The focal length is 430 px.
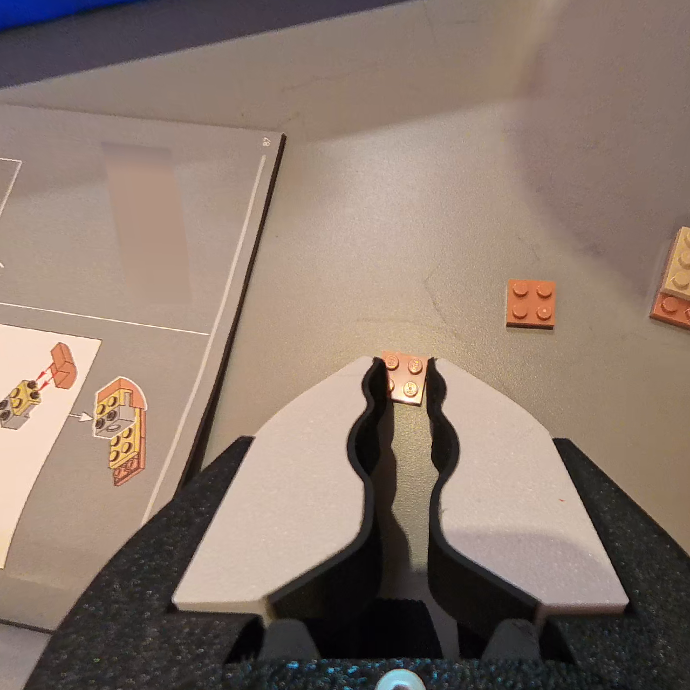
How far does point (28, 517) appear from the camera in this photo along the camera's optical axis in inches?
5.72

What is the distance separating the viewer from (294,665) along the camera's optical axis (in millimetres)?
48

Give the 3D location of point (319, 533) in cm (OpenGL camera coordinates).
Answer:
(-0.4, -3.2, -7.0)

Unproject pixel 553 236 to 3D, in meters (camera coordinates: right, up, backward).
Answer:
(0.076, 0.038, -0.154)

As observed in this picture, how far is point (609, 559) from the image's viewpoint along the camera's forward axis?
0.194 ft

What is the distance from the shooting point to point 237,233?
0.176m

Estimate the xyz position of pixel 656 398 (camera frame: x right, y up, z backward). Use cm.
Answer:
(10.2, -1.7, -12.7)

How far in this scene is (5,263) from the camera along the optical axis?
0.618ft

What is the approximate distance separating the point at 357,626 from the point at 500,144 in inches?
6.96

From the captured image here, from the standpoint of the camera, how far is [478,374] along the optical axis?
0.142 meters

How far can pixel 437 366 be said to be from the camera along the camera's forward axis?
11.7 centimetres

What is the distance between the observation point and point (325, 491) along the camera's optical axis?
0.079 metres

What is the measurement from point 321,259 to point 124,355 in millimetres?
77

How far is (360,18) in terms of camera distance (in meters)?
0.203
